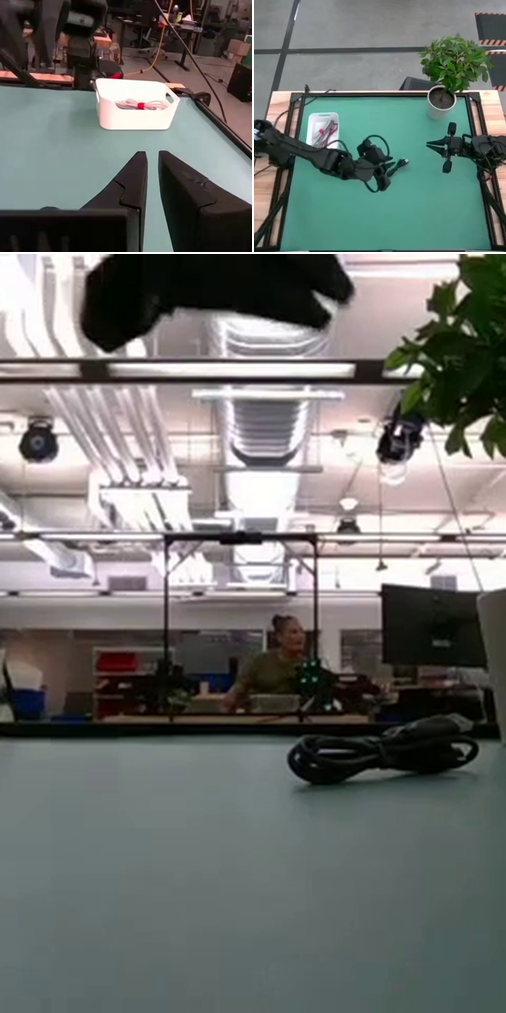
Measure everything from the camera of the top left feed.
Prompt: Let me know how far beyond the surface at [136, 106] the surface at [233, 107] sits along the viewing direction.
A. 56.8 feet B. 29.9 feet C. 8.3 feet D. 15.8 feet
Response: C

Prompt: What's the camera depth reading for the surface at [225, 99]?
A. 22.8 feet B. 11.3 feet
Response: B

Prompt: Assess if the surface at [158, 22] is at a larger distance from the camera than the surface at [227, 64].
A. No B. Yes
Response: A

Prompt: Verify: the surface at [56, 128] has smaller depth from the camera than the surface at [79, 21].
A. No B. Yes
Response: A

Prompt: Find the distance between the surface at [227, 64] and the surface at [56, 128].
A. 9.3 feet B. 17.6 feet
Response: B

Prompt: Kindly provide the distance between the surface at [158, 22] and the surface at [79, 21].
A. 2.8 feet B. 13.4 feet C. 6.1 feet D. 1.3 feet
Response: B

